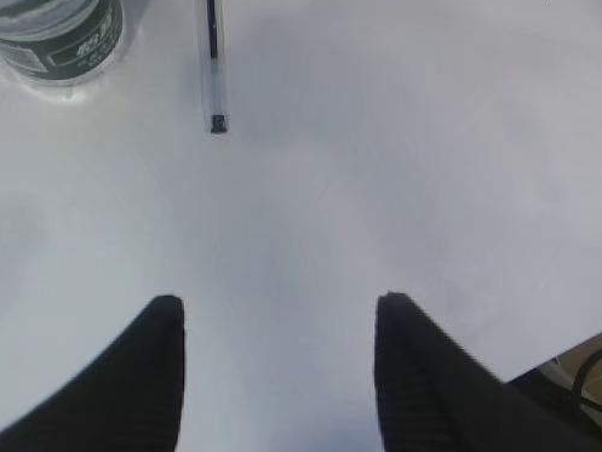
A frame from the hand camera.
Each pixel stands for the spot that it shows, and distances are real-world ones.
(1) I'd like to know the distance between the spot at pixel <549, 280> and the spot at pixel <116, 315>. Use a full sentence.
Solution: Going straight from the spot at pixel <549, 280> to the spot at pixel <116, 315> covers 0.234 m.
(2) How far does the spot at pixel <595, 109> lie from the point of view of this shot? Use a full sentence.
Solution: In this image, the depth of the spot at pixel <595, 109> is roughly 0.354 m.
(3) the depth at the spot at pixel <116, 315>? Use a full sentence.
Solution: The spot at pixel <116, 315> appears at a camera distance of 0.294 m.
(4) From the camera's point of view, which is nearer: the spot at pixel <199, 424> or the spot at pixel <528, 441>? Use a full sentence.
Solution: In the comparison between the spot at pixel <199, 424> and the spot at pixel <528, 441>, the closer to the camera is the spot at pixel <528, 441>.
